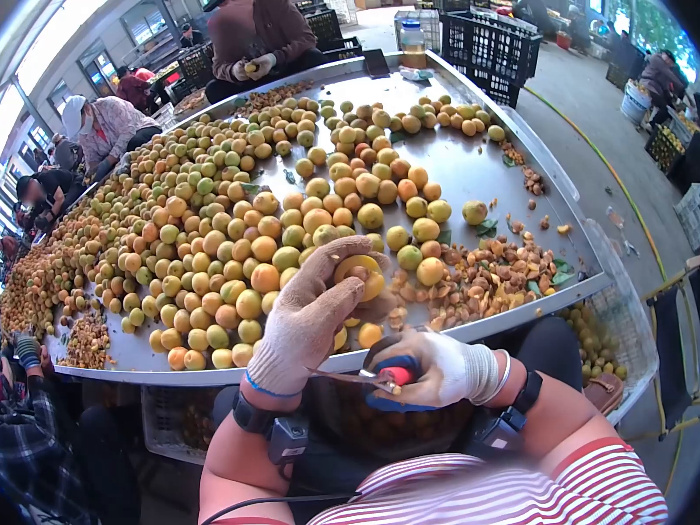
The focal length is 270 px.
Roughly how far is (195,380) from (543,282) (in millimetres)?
615

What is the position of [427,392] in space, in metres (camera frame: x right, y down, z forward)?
(0.068, 0.112, 0.207)

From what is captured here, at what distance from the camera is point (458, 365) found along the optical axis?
219 millimetres

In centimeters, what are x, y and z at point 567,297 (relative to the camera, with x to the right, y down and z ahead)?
(34.0, 5.4, 31.4)

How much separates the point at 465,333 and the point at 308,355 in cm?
22.2

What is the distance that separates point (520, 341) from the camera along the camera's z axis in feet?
1.13

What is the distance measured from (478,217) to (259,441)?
47.0cm

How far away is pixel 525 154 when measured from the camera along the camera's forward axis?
0.49m

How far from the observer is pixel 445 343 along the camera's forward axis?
23.0 cm

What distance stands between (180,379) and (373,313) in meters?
0.38

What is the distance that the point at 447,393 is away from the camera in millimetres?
207

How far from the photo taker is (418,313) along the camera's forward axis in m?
0.43

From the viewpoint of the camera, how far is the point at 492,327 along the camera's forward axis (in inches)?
12.84

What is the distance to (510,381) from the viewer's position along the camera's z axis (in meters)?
0.22

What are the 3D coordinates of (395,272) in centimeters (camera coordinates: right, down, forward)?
(7.6, 1.7, 44.6)

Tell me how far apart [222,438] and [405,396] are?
21.3cm

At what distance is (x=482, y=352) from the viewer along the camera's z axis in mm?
237
